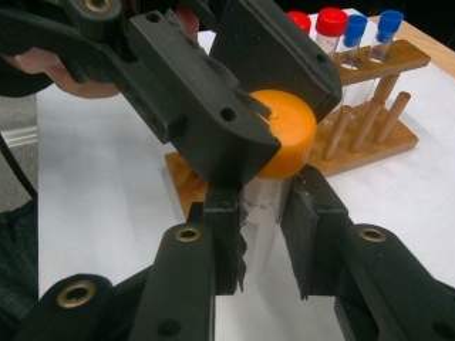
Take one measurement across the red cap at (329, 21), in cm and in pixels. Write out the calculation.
Physical span ≈ 1.9 cm
Edges: (317, 17), (344, 26)
Span in pixels = √((344 − 317)² + (26 − 17)²) = 28 px
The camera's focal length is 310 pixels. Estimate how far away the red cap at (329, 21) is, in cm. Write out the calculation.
Distance from the camera = focal length × physical span ÷ span in pixels = 310 × 1.9 ÷ 28 = 21.0 cm
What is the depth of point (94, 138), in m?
0.310
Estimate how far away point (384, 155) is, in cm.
29.8
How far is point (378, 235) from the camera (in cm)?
7.1
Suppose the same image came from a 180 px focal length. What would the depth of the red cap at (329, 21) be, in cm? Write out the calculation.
Distance from the camera = focal length × physical span ÷ span in pixels = 180 × 1.9 ÷ 28 = 12.2 cm
